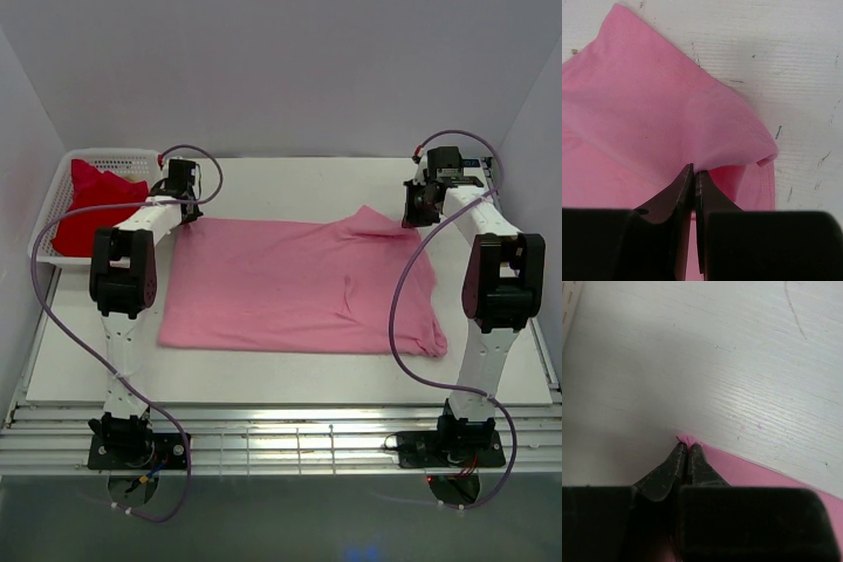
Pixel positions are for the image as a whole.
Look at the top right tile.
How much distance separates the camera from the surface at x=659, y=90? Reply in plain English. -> It's about 19.4 cm away.
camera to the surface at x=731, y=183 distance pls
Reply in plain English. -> About 18.4 cm.
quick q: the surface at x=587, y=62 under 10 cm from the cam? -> no
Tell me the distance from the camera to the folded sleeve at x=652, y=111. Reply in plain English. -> Close to 20.0 cm.
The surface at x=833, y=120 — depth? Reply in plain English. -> Around 18.2 cm.
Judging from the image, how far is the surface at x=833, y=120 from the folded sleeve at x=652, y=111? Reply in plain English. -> About 15.0 cm, straight-line.
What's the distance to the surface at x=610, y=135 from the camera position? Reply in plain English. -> 20.6 cm, roughly.
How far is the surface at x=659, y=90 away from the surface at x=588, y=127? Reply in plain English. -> 7.3 cm or so.
